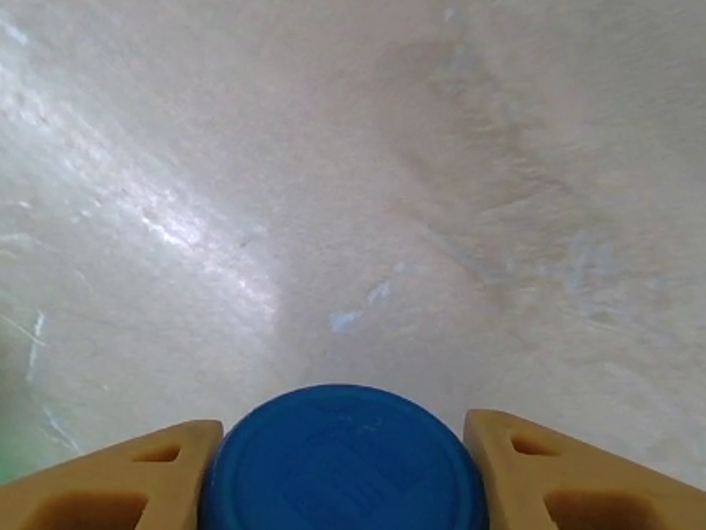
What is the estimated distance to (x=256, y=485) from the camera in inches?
3.05

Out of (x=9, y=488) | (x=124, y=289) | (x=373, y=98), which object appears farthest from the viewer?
(x=124, y=289)

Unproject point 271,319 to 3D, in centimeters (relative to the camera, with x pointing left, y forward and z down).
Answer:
(2.0, 17.2, 1.3)

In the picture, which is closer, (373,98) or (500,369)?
(373,98)

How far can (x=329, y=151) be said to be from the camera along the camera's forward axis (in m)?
0.154

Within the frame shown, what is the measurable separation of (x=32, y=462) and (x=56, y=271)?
0.061 meters

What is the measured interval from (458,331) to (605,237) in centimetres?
4.1

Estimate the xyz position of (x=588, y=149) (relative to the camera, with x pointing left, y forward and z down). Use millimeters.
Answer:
(-52, 152, -26)

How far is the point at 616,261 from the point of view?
16.3cm

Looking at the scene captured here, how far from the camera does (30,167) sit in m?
0.158

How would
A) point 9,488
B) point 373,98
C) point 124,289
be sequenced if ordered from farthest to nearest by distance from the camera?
1. point 124,289
2. point 373,98
3. point 9,488

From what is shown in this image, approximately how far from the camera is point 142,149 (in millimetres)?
156

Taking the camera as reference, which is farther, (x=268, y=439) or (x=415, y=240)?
(x=415, y=240)

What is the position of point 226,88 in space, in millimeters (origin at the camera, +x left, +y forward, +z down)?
(28, 149, -39)

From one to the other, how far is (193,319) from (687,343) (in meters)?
0.122

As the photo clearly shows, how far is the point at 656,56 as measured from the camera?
0.469 ft

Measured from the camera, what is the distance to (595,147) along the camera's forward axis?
0.152 meters

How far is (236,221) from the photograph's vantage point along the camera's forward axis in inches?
6.38

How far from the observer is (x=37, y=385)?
0.604ft

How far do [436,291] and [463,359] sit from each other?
0.020 metres

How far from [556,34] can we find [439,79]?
2.6 cm

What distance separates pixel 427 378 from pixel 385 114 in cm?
6.8

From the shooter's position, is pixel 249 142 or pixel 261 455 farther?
pixel 249 142
